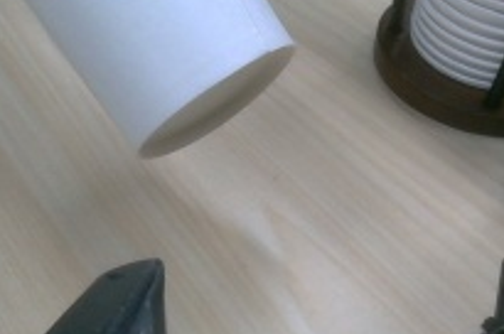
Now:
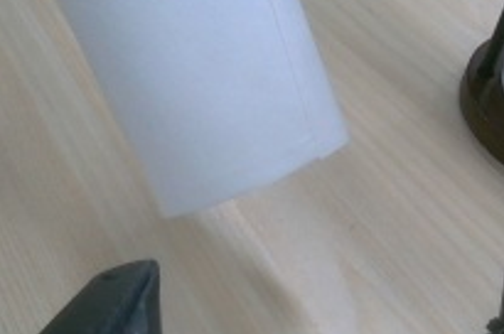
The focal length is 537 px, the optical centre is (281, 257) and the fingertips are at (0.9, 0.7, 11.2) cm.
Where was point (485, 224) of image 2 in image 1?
[402, 164]
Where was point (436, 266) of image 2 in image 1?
[358, 205]
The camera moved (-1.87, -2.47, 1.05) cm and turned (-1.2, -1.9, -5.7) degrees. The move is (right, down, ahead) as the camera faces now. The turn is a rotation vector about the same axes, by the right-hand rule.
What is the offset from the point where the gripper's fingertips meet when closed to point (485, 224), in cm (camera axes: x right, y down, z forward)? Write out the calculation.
In image 1: (402, 164)
Lens distortion: small
Without the rotation = (402, 164) rotated by (1.2, 1.9, 5.7) degrees = (431, 165)
Disparity in y = 165 - 224 = -59 px
Pixels from centre = 165 - 257 = -92 px
Depth = (focal length × move down - pixels from centre × move ahead) / disparity = (537 × (-2.47) - (-92) × 1.05) / (-59) = (-1326.39 - (-96.6)) / (-59) = -1229.79 / (-59) = 20.8 cm
Right of the camera = (x - centre x) × depth / focal length = (485 - 281) × 20.8 / 537 = 7.9 cm
Down from the camera = (y - centre y) × depth / focal length = (224 - 257) × 20.8 / 537 = -1.3 cm
From the fingertips = (right, down, depth) - fingertips = (7.9, -1.3, 20.8) - (0.9, 0.7, 11.2) = (7.0, -2.0, 9.6) cm
Would the fingertips close on that exact spot? no
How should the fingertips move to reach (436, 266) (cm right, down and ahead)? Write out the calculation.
In image 1: (358, 205)
Lens distortion: small
Without the rotation = (358, 205) rotated by (1.2, 1.9, 5.7) degrees = (382, 202)
Disparity in y = 202 - 266 = -64 px
Pixels from centre = 202 - 257 = -55 px
Depth = (focal length × move down - pixels from centre × move ahead) / disparity = (537 × (-2.47) - (-55) × 1.05) / (-64) = (-1326.39 - (-57.75)) / (-64) = -1268.64 / (-64) = 19.8 cm
Right of the camera = (x - centre x) × depth / focal length = (436 - 281) × 19.8 / 537 = 5.7 cm
Down from the camera = (y - centre y) × depth / focal length = (266 - 257) × 19.8 / 537 = 0.3 cm
From the fingertips = (right, down, depth) - fingertips = (5.7, 0.3, 19.8) - (0.9, 0.7, 11.2) = (4.8, -0.4, 8.6) cm
Would the fingertips close on that exact spot? no
